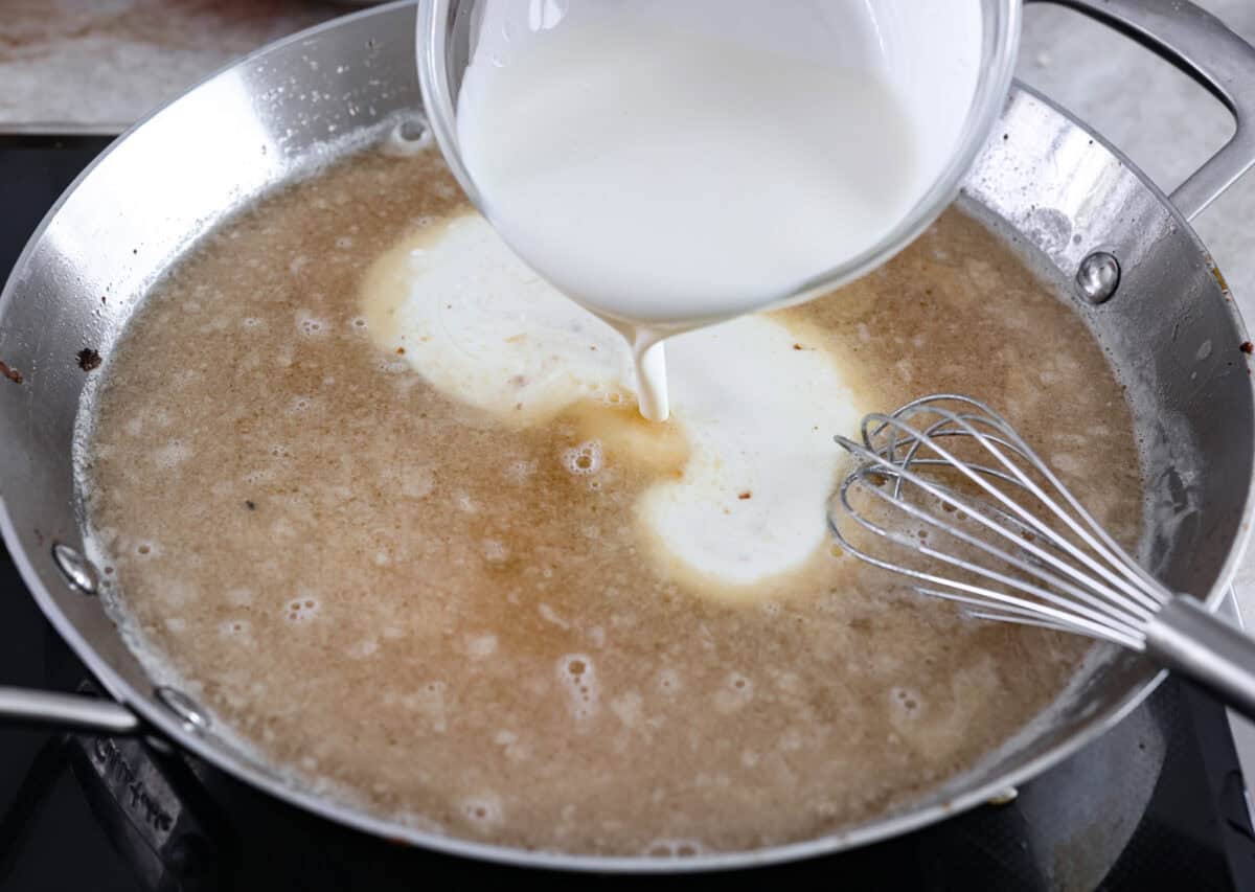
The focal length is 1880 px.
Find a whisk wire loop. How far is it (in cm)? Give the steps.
Position in the image: (990, 522)
Edge pixels: (837, 437), (1146, 622)
Span in the image = √((1146 − 837)² + (622 − 437)²) = 360 px
Physical span ≈ 9.5 cm
Depth = focal length × physical span / span in the image = 1880 × 9.5 / 360 = 49.6 cm
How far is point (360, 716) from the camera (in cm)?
47.3
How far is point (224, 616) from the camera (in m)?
0.492
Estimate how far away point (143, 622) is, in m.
0.491
